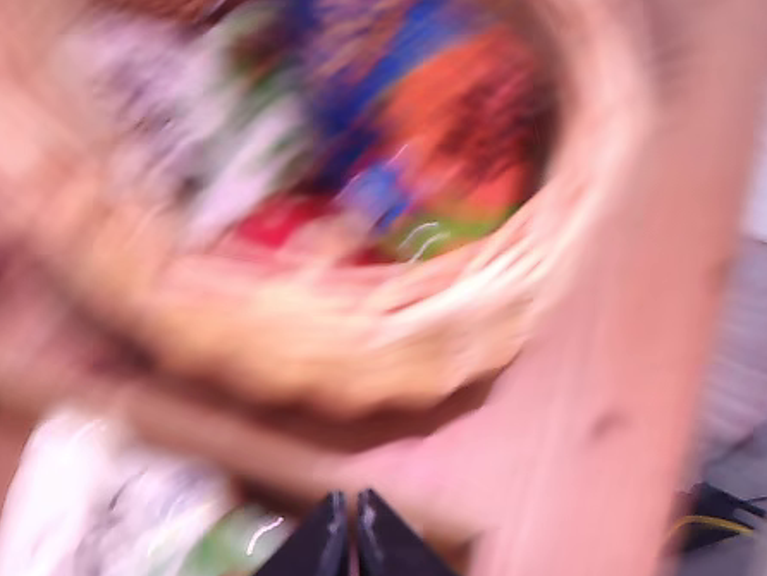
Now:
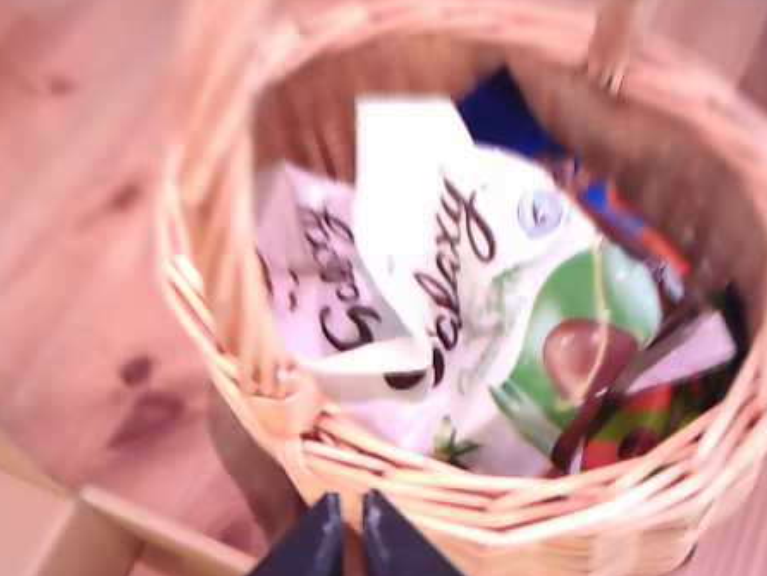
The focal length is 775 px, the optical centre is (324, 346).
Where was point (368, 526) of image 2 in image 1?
on the gripper
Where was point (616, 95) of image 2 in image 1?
out of view
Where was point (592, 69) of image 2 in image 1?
out of view
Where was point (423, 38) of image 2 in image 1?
out of view
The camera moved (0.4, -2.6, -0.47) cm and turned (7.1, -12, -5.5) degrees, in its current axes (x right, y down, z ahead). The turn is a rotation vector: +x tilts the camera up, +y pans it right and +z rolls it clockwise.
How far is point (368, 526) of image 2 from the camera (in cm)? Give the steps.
Match in image 1: it moves with the camera, so can't triangulate
Estimated depth: about 11.5 cm
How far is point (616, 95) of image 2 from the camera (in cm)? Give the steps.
Match in image 1: out of view, so can't triangulate
Estimated depth: about 26.1 cm
